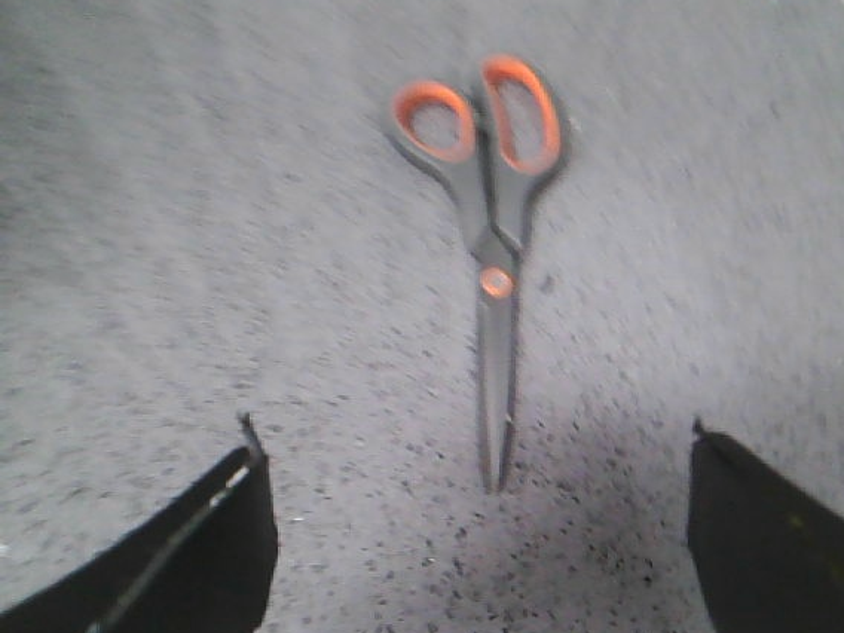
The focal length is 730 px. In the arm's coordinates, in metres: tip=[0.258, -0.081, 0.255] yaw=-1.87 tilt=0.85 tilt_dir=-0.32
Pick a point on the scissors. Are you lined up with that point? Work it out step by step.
Scissors: at (486, 234)
Going straight down, the gripper lands at: (475, 592)
Error right in the image ≈ 0.008 m
Error up in the image ≈ 0.136 m
Image right, in the arm's axes = (cos(yaw), sin(yaw)) = (cos(-1.87), sin(-1.87)) = (-0.295, -0.956)
Image up, in the arm's axes = (-sin(yaw), cos(yaw)) = (0.956, -0.295)
Move = error right × image right + error up × image up = 0.008 × (-0.295, -0.956) + 0.136 × (0.956, -0.295) = (0.128, -0.048) m
Target = tip + move = (0.258, -0.081) + (0.128, -0.048) = (0.386, -0.129) m
Distance to move = √(0.128² + (-0.048)²) = 0.137 m
Lined up (within 0.02 m)? 0.137 ≥ 0.02, so no
